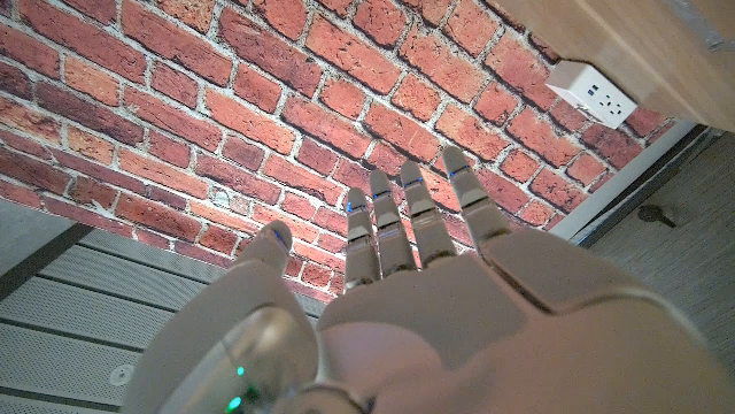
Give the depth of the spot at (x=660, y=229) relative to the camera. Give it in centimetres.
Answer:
121.8
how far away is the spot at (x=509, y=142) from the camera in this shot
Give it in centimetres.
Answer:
57.6
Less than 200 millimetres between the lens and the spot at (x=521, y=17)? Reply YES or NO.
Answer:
NO
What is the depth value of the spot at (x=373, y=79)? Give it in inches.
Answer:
19.7
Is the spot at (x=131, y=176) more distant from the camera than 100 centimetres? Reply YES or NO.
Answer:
NO
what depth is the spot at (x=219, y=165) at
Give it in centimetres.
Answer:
58.0
